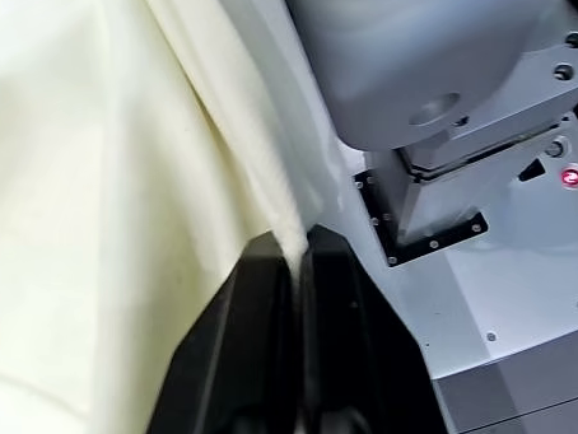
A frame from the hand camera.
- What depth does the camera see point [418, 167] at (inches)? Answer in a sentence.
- The z-distance from the camera to point [418, 167] is 9.1 in.
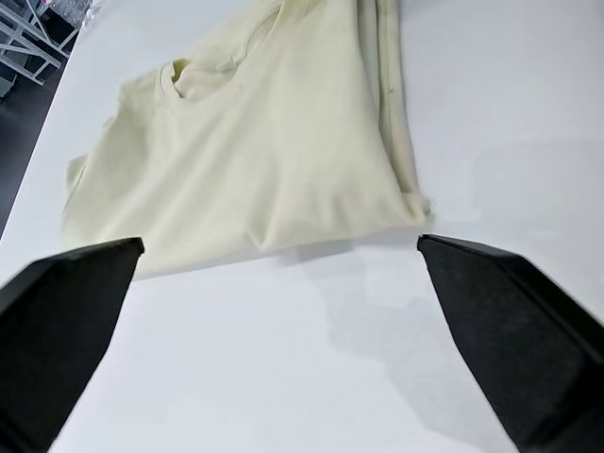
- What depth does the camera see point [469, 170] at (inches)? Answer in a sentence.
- The z-distance from the camera to point [469, 170] is 6.2 in.
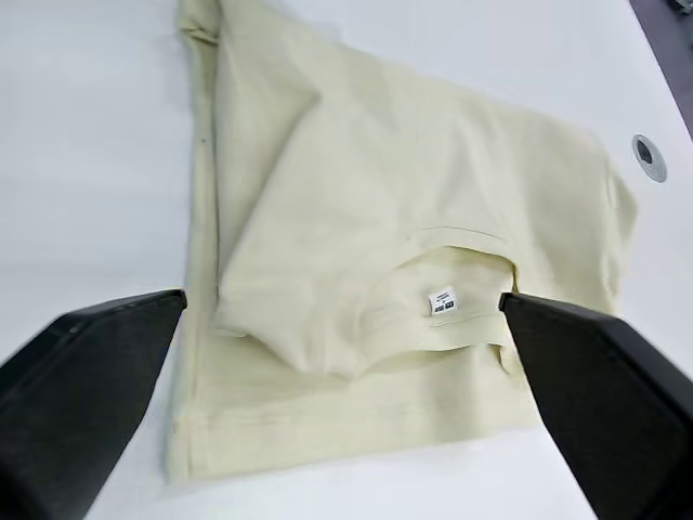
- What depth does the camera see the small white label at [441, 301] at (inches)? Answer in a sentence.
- The z-distance from the camera to the small white label at [441, 301] is 8.0 in.
